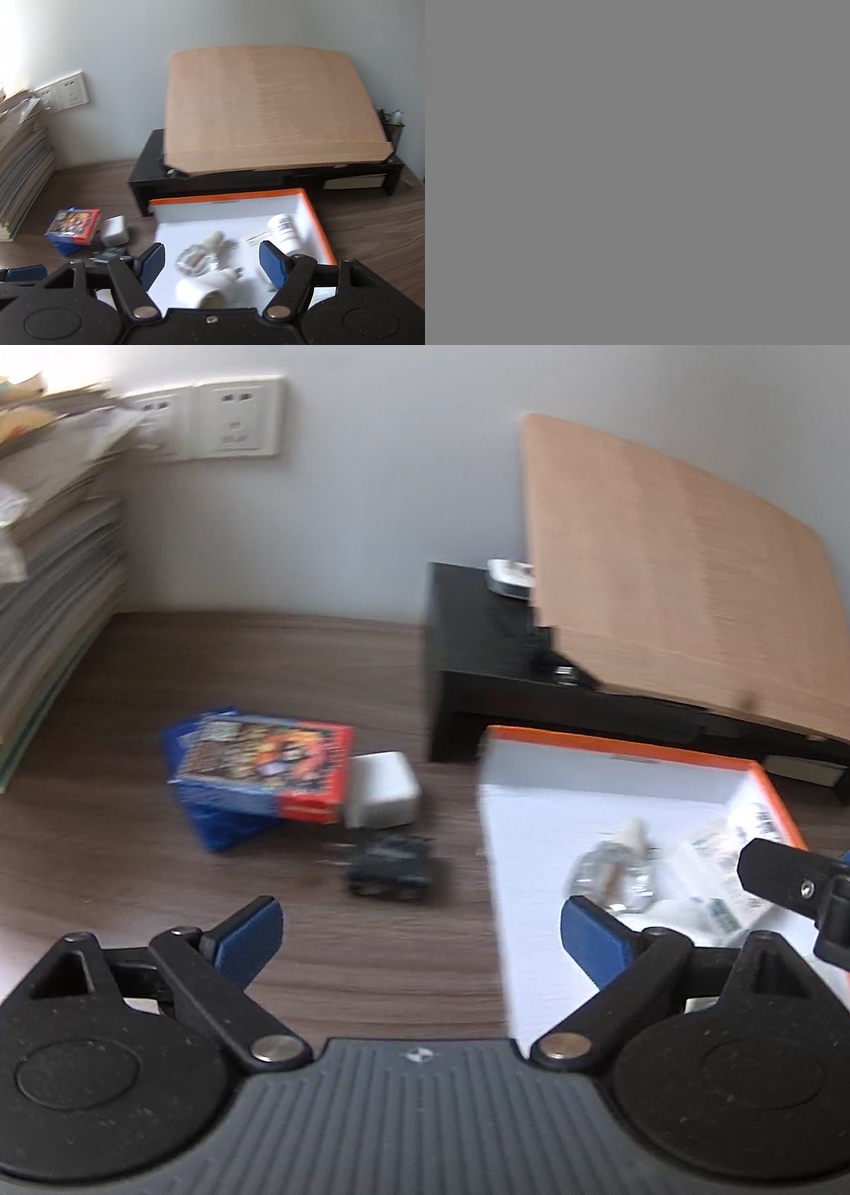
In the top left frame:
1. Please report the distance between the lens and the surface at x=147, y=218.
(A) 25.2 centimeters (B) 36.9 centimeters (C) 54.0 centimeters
B
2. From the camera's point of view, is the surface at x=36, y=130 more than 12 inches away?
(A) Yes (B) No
A
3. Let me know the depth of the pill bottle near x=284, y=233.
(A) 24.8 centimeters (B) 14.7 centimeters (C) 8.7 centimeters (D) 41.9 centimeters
A
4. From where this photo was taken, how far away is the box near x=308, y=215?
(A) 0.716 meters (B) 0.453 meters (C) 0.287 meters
C
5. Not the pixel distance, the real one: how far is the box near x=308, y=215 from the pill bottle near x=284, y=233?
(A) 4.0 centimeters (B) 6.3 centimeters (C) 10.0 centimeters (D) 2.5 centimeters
B
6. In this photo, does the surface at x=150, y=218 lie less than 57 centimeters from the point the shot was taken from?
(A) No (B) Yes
B
